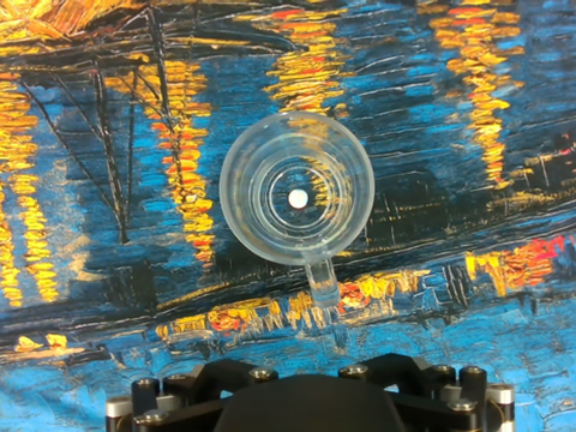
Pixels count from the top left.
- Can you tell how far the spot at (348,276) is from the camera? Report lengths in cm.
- 45 cm
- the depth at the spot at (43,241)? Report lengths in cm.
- 46 cm
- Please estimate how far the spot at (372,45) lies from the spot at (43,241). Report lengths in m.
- 0.32 m
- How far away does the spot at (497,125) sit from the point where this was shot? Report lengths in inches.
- 17 in
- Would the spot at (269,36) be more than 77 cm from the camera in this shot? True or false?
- false
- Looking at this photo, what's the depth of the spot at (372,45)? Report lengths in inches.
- 18 in
